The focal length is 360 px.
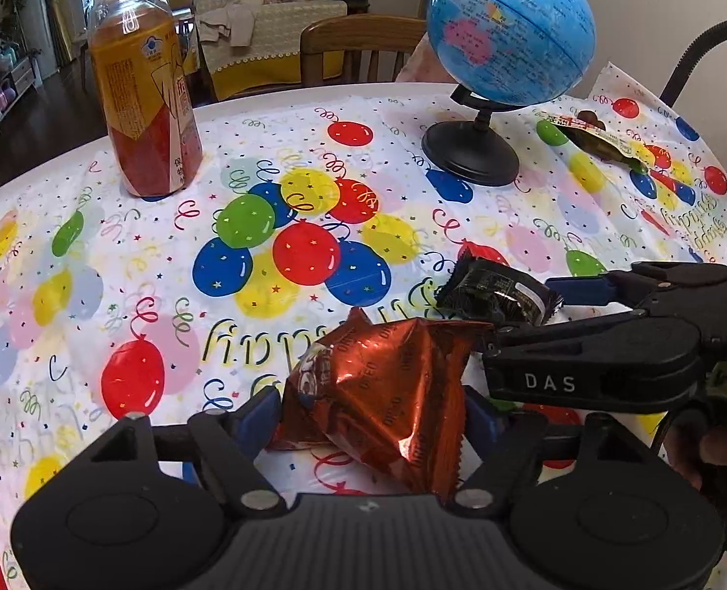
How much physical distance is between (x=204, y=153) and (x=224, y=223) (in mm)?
101

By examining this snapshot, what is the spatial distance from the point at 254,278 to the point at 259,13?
5.397 feet

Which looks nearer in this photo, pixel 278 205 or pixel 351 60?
pixel 278 205

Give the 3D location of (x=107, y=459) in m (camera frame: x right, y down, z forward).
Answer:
(-0.065, 0.041, 0.069)

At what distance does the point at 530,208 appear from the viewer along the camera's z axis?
0.29 meters

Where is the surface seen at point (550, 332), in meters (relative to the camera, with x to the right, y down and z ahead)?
(0.075, 0.015, 0.132)

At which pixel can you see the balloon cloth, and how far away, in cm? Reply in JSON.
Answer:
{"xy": [128, 283], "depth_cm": 20.9}

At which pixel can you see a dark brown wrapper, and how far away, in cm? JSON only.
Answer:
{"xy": [601, 139], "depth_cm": 35.5}

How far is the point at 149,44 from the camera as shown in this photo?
6.38 inches

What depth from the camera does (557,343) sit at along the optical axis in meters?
0.12

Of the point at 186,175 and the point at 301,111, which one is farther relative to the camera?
the point at 301,111

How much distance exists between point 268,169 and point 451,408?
0.24 meters

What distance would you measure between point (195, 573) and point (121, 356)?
0.614 feet

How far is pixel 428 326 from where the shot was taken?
5.67 inches

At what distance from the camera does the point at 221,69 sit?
137.6 centimetres

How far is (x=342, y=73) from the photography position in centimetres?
163.1

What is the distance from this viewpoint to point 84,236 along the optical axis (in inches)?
9.00

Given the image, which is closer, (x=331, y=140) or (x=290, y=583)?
(x=290, y=583)

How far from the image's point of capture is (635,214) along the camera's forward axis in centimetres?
28.0

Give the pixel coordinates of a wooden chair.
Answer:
[357, 49]
